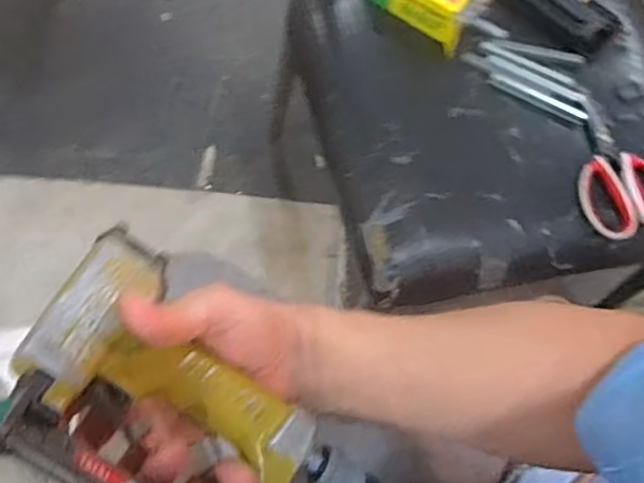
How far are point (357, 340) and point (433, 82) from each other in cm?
43.9

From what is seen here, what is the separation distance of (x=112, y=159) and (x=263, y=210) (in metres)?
0.318

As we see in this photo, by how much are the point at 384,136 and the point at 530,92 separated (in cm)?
18.0

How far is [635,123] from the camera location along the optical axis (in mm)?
741

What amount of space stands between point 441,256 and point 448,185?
8.1 cm

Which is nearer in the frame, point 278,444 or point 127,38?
point 278,444

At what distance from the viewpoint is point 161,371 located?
0.350 metres

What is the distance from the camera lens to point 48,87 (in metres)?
1.254

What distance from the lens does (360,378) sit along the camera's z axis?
404mm

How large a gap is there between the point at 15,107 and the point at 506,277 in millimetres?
1052

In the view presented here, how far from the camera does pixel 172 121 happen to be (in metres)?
1.220

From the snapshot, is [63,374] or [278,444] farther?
[278,444]

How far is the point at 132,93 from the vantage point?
121.8 cm

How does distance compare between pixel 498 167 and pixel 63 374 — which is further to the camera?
pixel 498 167

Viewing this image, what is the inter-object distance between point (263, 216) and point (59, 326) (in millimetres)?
853

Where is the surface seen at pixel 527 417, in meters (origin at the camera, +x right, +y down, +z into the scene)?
(0.119, 0.102, 0.391)

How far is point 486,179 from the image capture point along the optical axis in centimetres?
70.0

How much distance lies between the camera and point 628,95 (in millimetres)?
754

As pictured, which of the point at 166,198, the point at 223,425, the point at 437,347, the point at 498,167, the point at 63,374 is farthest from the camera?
the point at 166,198

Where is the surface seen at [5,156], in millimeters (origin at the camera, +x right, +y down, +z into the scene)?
(-636, -171, 1205)

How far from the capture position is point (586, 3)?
0.780 metres

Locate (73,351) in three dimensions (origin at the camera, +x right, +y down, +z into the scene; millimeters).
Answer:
(-126, 55, 316)

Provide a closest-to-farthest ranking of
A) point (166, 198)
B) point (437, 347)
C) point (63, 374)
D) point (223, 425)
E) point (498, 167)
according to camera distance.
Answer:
point (63, 374) < point (223, 425) < point (437, 347) < point (498, 167) < point (166, 198)
